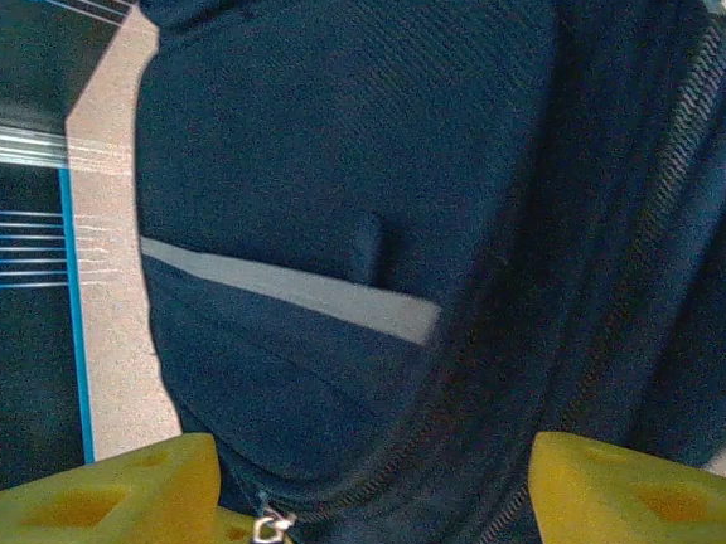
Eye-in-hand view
depth from camera for the point at (369,494)
Options: 21.5 centimeters | 12.7 centimeters
12.7 centimeters

Report the depth value at the point at (323,122).
Options: 16.9 centimeters | 32.6 centimeters
16.9 centimeters

Estimate the true distance between the point at (179,160) and the point at (454,130).
Options: 15.2 centimeters | 30.5 centimeters
15.2 centimeters

I'd like the distance from the camera to the point at (179,160).
Options: 5.0 centimeters | 14.1 centimeters | 8.4 centimeters | 23.6 centimeters
23.6 centimeters

Let me know the depth of the point at (454,130).
Options: 13.4 centimeters | 6.6 centimeters
13.4 centimeters

